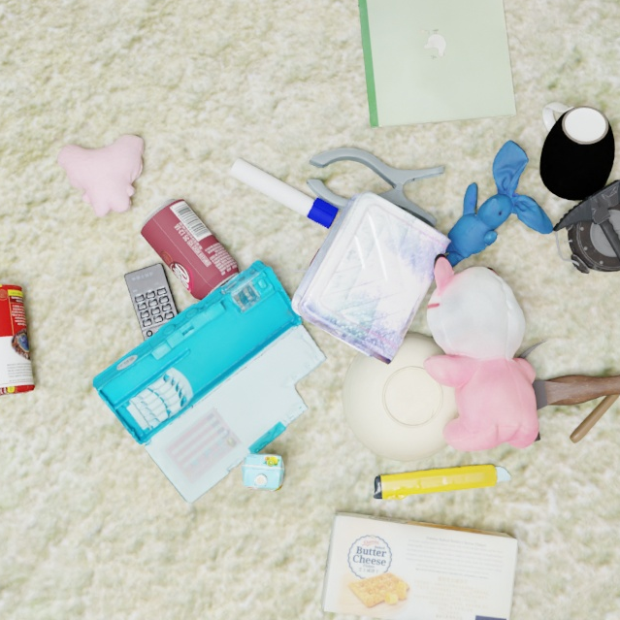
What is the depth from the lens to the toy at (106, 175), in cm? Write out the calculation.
Edges: (57, 162), (143, 163)
Physical span across the line of sight ≈ 9.9 cm
Apparent span = √((143 - 57)² + (163 - 162)²) = 86 px
Focal length ≈ 890 px
Distance from the camera = focal length × physical span / apparent span = 890 × 9.9 / 86 = 102.5 cm
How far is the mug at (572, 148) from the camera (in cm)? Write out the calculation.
Edges: (577, 106), (577, 201)
Physical span across the line of sight ≈ 11.1 cm
Apparent span = 201 - 106 = 95 px
Distance from the camera = focal length × physical span / apparent span = 890 × 11.1 / 95 = 104.0 cm
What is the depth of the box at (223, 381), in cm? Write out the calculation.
Edges: (137, 442), (301, 319)
Physical span across the line of sight ≈ 23.0 cm
Apparent span = √((301 - 137)² + (442 - 319)²) = 205 px
Distance from the camera = focal length × physical span / apparent span = 890 × 23.0 / 205 = 99.9 cm
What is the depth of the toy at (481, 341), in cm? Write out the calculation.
Edges: (472, 266), (486, 449)
Physical span across the line of sight ≈ 20.1 cm
Apparent span = √((486 - 472)² + (449 - 266)²) = 184 px
Distance from the camera = focal length × physical span / apparent span = 890 × 20.1 / 184 = 97.2 cm
